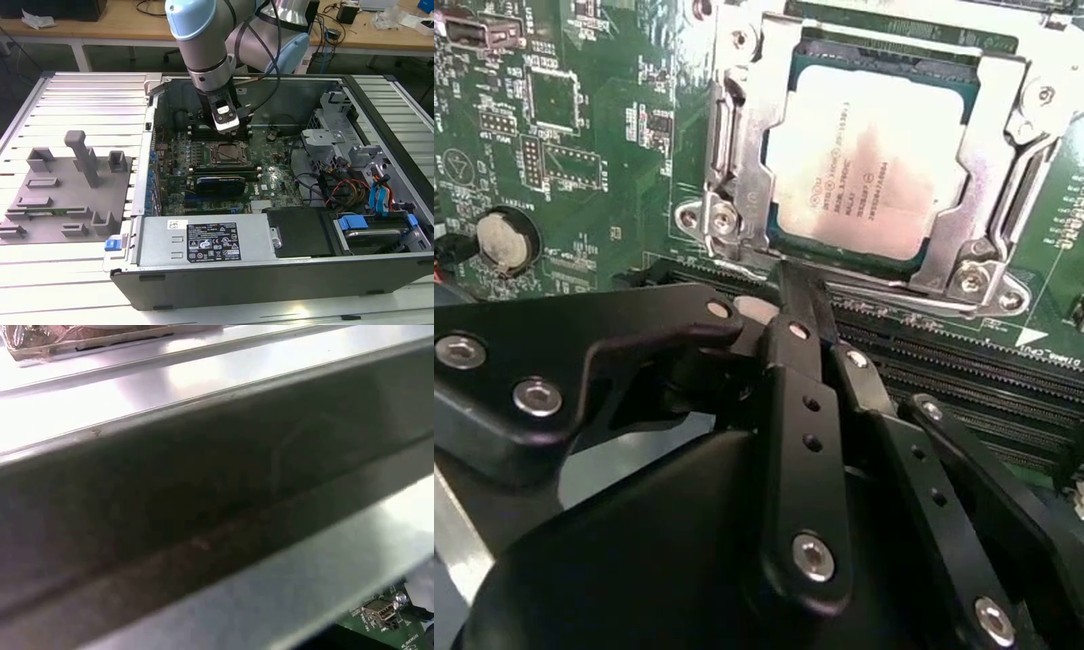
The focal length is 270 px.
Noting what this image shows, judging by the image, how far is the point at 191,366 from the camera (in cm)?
21.9

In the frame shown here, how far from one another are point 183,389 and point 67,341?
3.39 inches

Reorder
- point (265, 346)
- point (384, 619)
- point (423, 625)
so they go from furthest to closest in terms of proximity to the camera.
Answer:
point (265, 346) > point (423, 625) > point (384, 619)

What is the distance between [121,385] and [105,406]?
0.071ft

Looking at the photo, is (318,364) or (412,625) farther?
(318,364)

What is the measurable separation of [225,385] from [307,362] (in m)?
0.088

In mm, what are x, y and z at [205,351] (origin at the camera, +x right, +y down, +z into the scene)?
(-10, -117, 224)

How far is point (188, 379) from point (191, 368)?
1.1cm

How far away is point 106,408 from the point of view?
0.641 ft

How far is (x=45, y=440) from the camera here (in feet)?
0.593

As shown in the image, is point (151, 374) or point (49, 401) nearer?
point (49, 401)

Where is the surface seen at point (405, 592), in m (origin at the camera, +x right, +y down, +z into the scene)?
(0.142, 0.077, 0.201)

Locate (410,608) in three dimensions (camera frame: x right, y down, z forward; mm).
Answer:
(144, 88, 197)

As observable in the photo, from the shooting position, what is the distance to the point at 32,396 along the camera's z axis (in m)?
0.183

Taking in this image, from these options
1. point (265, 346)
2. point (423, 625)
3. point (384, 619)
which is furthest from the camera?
point (265, 346)

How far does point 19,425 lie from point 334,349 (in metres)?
0.277

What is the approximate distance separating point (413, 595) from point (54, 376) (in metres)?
0.327

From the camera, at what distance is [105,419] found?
0.637 ft

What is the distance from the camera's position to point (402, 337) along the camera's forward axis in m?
0.284

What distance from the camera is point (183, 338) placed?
0.719 feet

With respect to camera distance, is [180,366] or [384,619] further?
[180,366]

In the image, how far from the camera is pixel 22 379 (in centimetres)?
18.2

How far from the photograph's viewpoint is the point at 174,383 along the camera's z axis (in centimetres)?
21.3
